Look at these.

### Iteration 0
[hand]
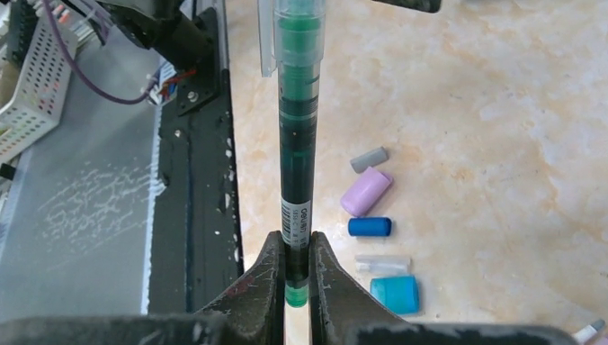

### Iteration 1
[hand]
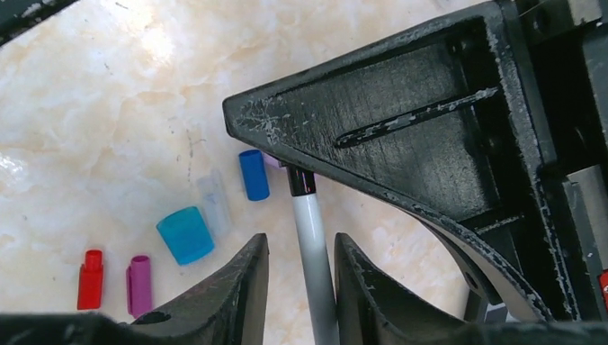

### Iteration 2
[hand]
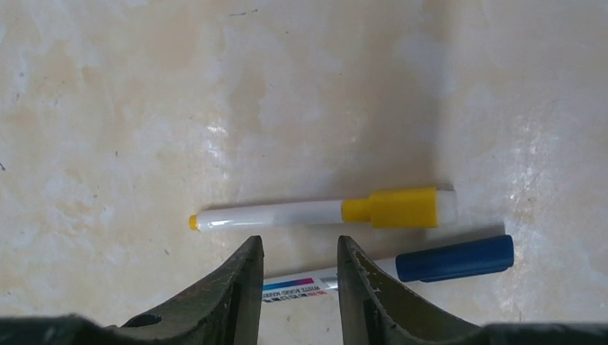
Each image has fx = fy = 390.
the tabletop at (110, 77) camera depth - 184 mm
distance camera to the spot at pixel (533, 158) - 133 mm
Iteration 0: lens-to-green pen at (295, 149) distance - 99 mm
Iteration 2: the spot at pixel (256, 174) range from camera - 169 mm
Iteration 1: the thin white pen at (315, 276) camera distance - 129 mm
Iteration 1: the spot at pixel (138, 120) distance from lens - 222 mm
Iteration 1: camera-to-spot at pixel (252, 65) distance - 242 mm
